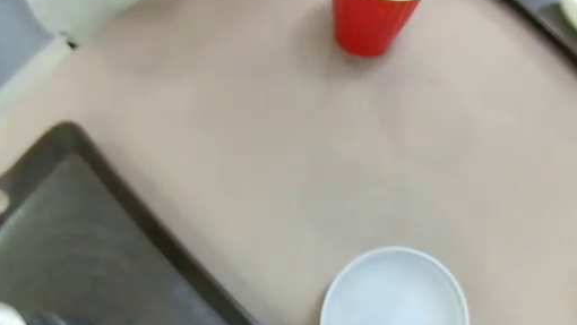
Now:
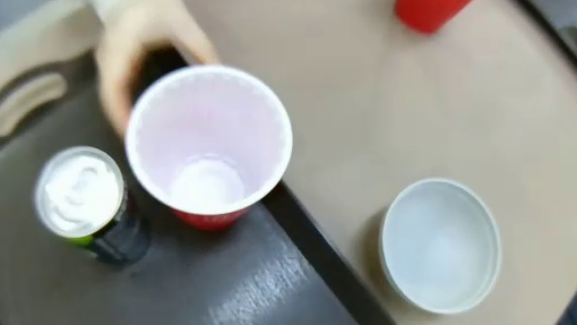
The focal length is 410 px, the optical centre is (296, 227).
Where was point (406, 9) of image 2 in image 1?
[344, 36]
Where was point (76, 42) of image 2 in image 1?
[8, 151]
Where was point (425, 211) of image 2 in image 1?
[379, 280]
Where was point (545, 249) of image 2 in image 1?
[539, 287]
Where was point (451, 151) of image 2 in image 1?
[412, 198]
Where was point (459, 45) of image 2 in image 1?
[414, 64]
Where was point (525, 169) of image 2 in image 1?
[507, 198]
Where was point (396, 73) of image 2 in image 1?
[337, 117]
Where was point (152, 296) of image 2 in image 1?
out of view
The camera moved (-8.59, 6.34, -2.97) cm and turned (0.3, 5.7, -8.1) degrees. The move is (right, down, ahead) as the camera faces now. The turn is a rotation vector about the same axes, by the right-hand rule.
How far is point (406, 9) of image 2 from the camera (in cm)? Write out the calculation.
Same point in image 1: (344, 36)
Lens distortion: too large to triangulate
Depth by eye ~ 37.3 cm
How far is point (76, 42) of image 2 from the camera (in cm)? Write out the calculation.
Same point in image 1: (8, 151)
Lens distortion: too large to triangulate
Depth by eye ~ 32.3 cm
